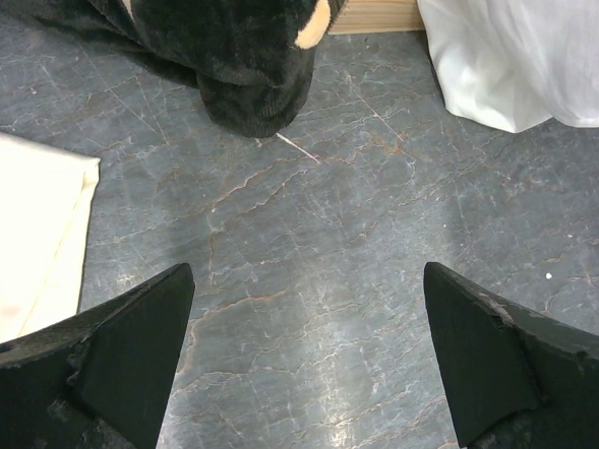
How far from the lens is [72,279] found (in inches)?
11.48

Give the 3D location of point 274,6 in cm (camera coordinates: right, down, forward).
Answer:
(-1.6, -13.8, 24.8)

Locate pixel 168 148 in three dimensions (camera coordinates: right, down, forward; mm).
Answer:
(-106, -61, 322)

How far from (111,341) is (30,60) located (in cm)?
30.8

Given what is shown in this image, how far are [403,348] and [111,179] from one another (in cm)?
28.5

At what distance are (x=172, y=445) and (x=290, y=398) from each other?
95mm

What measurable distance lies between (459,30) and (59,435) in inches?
15.30

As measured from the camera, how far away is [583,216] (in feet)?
1.410

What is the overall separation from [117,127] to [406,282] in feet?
0.917

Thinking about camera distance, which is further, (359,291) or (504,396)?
(359,291)

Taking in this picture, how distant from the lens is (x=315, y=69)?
36.3 cm

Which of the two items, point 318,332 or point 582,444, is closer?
point 582,444

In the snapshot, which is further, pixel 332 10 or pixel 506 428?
pixel 332 10

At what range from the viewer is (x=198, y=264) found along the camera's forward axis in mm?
320

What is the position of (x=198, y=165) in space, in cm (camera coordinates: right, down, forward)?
(-8.2, -4.9, 32.7)

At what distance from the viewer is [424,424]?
13.99 inches

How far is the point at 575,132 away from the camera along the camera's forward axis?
43.9 cm

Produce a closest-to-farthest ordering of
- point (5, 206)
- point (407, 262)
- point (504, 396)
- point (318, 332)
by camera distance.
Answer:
point (504, 396), point (5, 206), point (318, 332), point (407, 262)

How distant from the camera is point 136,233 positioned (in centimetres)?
31.0

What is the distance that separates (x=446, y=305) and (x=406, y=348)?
259 millimetres

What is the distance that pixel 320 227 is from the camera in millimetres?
349

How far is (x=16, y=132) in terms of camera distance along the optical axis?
296 millimetres

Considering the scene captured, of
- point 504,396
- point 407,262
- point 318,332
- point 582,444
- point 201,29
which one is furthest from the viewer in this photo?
point 407,262
